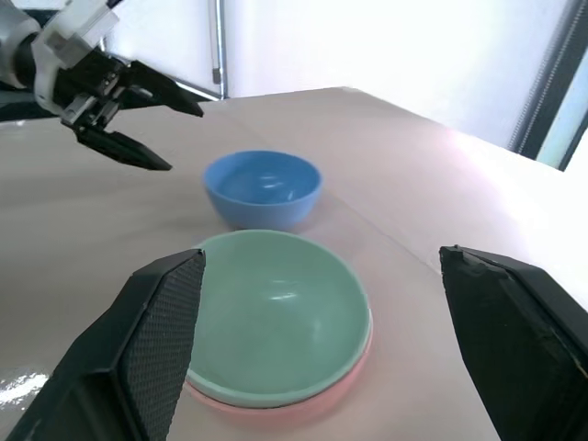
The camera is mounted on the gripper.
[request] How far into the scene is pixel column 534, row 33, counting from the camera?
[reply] 70.8 centimeters
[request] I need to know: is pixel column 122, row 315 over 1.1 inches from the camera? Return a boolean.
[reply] True
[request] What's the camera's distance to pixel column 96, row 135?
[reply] 30.7 centimeters
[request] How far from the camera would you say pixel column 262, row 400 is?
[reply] 18.0 centimeters
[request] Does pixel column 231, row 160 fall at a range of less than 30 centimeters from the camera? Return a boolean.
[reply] False
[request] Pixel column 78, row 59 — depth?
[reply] 29.0 centimeters
